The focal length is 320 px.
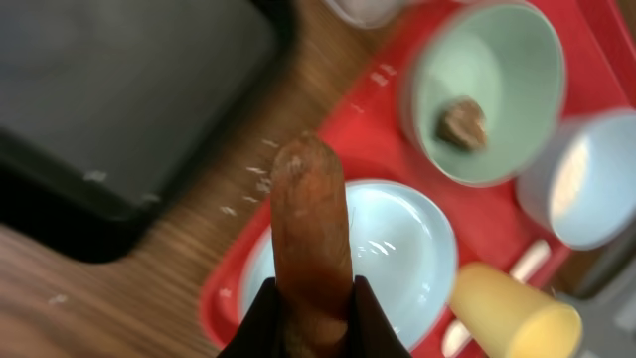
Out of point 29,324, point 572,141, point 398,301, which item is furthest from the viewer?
point 398,301

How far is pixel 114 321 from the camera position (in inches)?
9.09

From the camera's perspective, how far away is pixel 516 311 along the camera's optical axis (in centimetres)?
24.6

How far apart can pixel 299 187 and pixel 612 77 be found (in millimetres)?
375

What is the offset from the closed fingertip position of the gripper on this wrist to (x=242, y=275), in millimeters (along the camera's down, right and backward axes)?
(39, -56, -147)

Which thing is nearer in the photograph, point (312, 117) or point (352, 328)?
point (352, 328)

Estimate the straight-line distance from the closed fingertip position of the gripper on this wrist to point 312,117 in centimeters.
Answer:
15.9

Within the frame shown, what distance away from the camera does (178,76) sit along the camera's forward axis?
0.651 feet

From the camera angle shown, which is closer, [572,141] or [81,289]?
[81,289]

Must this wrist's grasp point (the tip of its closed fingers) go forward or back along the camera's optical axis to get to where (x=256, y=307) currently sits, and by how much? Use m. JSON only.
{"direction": "back", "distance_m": 0.022}

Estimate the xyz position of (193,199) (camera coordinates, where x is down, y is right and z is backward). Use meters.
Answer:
(0.014, -0.087, -0.223)

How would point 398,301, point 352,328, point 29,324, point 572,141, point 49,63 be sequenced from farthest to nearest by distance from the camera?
point 398,301 → point 572,141 → point 29,324 → point 49,63 → point 352,328

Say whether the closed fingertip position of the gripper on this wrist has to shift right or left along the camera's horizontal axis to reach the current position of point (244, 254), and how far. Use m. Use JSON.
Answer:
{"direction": "left", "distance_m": 0.055}

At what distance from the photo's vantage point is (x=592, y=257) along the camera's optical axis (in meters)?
0.381

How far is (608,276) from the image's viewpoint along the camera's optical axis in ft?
1.182

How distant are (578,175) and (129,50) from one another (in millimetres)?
393

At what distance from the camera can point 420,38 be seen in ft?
0.778

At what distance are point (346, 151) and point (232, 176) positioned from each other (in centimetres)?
8.6

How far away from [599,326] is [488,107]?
28.3 centimetres

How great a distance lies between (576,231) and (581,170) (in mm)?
61

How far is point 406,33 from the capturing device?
23.2cm

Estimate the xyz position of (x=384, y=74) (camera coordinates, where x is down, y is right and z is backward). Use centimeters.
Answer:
(-7.8, 4.8, -23.7)

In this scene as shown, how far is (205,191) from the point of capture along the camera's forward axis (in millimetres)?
225

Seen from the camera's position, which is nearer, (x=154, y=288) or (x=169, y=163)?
(x=169, y=163)

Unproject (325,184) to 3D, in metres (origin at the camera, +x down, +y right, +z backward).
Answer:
(0.001, 0.002, -0.084)

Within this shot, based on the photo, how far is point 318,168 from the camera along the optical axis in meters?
0.083

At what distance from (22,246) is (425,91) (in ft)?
0.932
